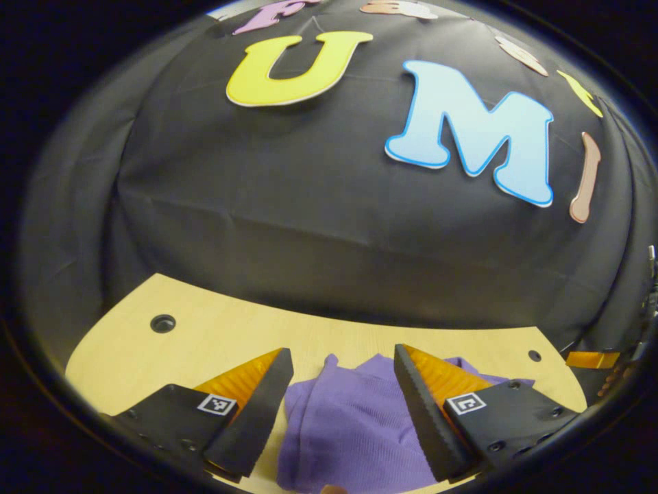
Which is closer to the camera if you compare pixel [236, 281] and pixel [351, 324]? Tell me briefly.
Should be pixel [351, 324].
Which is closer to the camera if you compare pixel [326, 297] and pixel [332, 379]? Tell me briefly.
Should be pixel [332, 379].
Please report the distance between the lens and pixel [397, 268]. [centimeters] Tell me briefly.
Roughly 44.5 cm from the viewpoint.
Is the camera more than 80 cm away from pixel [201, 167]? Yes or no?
No.
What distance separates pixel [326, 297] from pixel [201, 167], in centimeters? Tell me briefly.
Close to 49.3 cm.
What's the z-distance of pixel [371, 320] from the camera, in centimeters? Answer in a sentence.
The depth is 50.2 cm.
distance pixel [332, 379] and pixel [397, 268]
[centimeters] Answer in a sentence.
The distance is about 28.4 cm.
